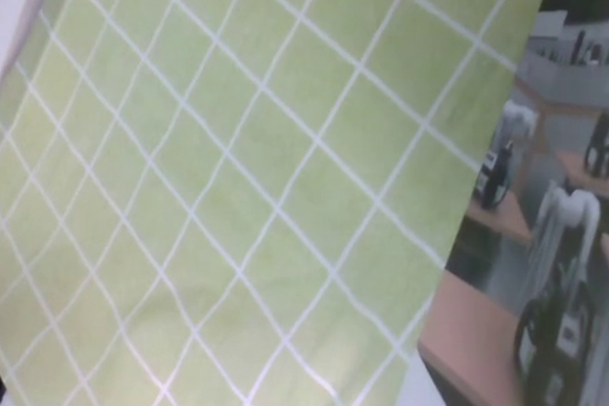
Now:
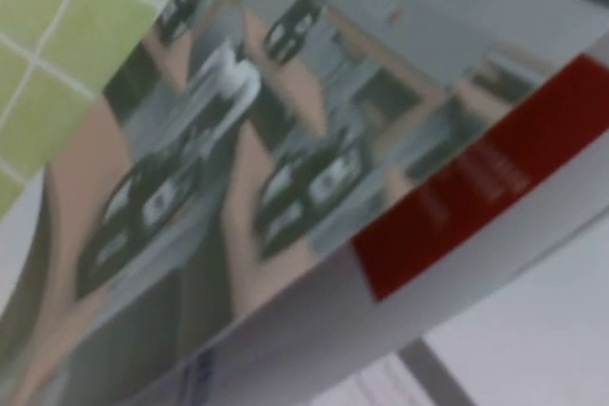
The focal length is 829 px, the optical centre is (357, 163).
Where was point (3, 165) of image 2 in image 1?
[416, 0]
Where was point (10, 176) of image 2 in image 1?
[424, 10]
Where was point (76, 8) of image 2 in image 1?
out of view
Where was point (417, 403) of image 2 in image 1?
out of view
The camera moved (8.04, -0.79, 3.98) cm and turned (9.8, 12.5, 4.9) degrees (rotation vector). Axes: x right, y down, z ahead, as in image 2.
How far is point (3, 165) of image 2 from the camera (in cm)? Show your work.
Same point in image 1: (416, 0)
Lens distortion: small
Without the rotation = (416, 0) rotated by (-9.8, -12.5, -4.9) degrees = (226, 147)
Disparity in x = 226 - 3 = 223 px
Pixels from centre = 226 - 357 = -131 px
Depth = (focal length · move right - pixels from centre · move ahead) / disparity = (829 · 8.04 - (-131) · 3.98) / 223 = (6665.16 - (-521.38)) / 223 = 7186.54 / 223 = 32.2 cm
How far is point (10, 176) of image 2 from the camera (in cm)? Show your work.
Same point in image 1: (424, 10)
Lens distortion: small
Without the rotation = (424, 10) rotated by (-9.8, -12.5, -4.9) degrees = (235, 156)
Disparity in x = 235 - 10 = 225 px
Pixels from centre = 235 - 357 = -122 px
Depth = (focal length · move right - pixels from centre · move ahead) / disparity = (829 · 8.04 - (-122) · 3.98) / 225 = (6665.16 - (-485.56)) / 225 = 7150.72 / 225 = 31.8 cm
